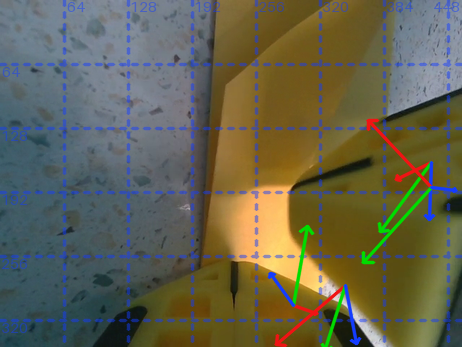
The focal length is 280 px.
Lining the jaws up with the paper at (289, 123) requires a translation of 18 millimeters right and 45 millimeters up.
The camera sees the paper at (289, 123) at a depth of 95 millimeters.
